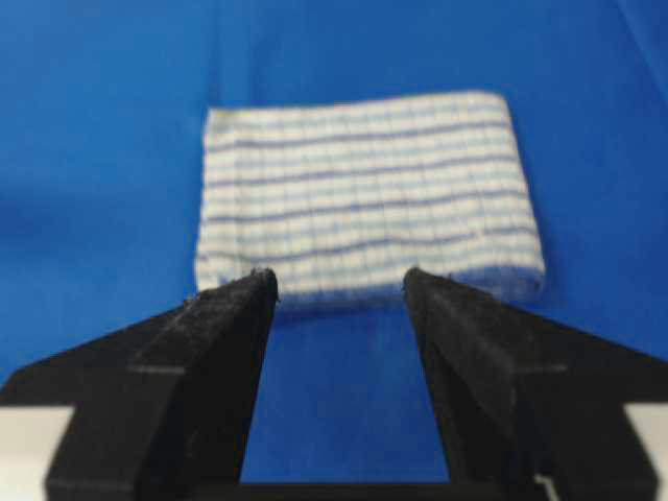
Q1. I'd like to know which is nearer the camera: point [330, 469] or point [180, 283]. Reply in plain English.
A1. The nearer one is point [330, 469].

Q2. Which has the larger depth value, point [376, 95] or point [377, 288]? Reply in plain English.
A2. Point [376, 95] is the more distant one.

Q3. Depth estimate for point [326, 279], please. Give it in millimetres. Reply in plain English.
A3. Maybe 352 millimeters.

